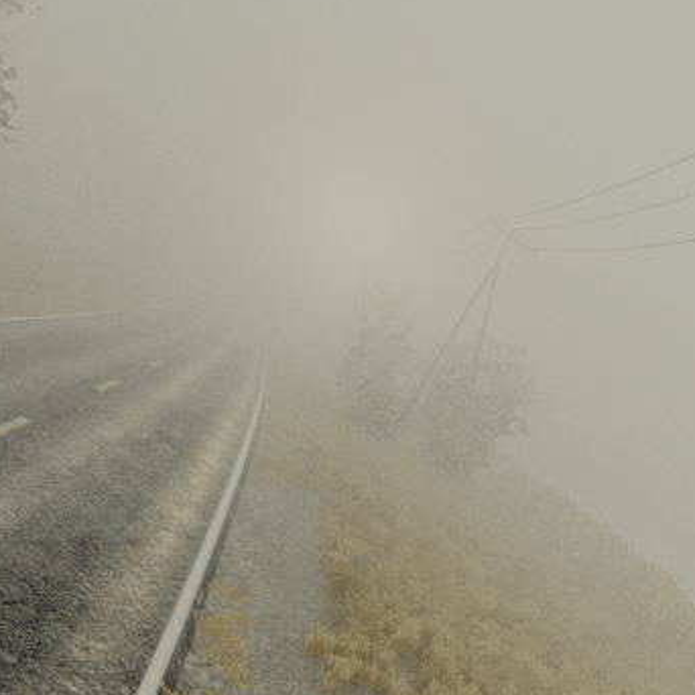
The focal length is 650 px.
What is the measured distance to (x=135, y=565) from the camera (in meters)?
8.32

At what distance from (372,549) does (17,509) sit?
8.10 meters

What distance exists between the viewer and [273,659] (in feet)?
26.0

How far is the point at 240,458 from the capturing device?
52.6 ft

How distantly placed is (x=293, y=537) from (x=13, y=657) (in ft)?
23.9

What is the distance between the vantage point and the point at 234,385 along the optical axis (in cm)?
2603

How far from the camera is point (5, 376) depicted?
13.4 metres

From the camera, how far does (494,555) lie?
738 inches

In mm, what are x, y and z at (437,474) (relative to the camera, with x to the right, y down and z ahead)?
(4104, 5822, 28346)

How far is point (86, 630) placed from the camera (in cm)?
655

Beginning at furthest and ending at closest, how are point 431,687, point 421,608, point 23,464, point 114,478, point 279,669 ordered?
point 421,608 → point 114,478 → point 23,464 → point 431,687 → point 279,669

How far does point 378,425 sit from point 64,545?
72.6ft

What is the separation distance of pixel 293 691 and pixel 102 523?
3.58 m

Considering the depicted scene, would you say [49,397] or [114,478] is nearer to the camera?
[114,478]

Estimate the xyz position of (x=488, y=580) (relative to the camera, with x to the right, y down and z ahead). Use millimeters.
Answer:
(3727, 6170, 16197)

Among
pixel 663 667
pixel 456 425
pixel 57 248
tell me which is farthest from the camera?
pixel 57 248

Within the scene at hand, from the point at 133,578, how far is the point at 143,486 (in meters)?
3.20

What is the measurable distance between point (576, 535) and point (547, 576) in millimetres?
7726

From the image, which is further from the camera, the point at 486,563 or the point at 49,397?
the point at 486,563

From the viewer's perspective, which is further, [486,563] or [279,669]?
[486,563]

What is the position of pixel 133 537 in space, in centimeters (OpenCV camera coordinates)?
(-296, 270, 907)
